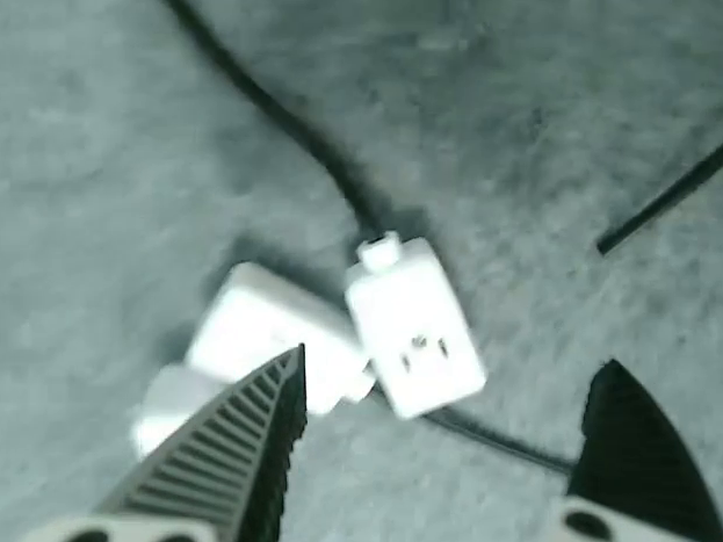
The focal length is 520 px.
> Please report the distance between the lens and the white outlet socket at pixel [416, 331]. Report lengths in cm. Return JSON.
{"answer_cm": 15.6}
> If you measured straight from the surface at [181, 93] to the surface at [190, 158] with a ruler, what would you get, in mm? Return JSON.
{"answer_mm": 18}
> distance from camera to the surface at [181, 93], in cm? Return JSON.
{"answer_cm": 15.2}
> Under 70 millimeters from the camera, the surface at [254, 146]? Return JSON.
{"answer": false}
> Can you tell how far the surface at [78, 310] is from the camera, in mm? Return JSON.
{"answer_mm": 175}
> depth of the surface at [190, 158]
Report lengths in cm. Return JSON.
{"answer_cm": 15.8}
